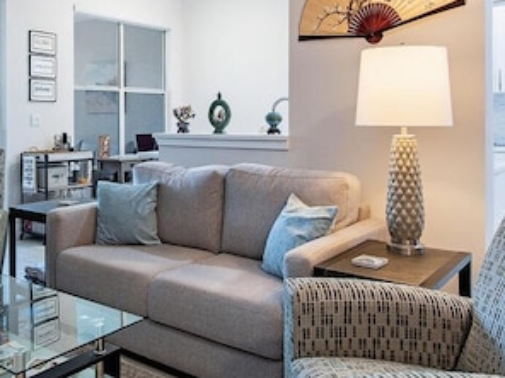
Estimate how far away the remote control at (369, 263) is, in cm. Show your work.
Edge pixels: (351, 259), (386, 265)
Real span parallel to the image plane ≈ 14.1 cm
Span in pixels = √((386 − 351)² + (265 − 259)²) = 36 px
Focal length ≈ 550 px
Distance from the camera = focal length × real span ÷ span in pixels = 550 × 14.1 ÷ 36 = 215.4 cm
